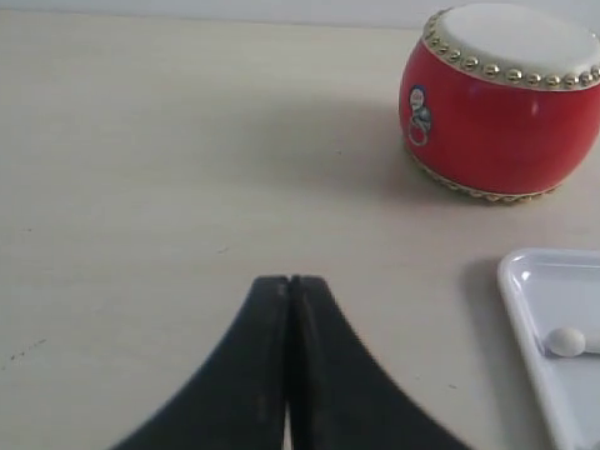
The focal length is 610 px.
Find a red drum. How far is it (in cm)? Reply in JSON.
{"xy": [506, 84], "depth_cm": 38.3}
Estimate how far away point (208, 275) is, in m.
0.37
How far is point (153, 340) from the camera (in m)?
0.33
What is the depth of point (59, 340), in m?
0.33
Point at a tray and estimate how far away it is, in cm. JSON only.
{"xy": [593, 398], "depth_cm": 31.1}
